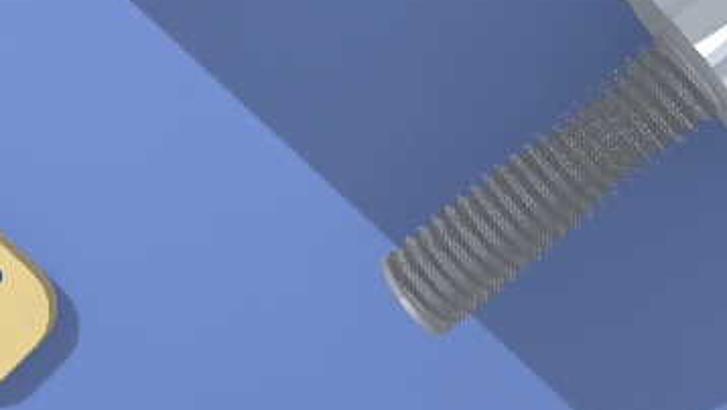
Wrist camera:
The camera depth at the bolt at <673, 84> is 134 millimeters.
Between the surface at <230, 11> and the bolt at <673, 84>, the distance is 75 millimeters.
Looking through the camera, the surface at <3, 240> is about 179 millimeters away.
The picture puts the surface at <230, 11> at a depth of 167 millimeters.
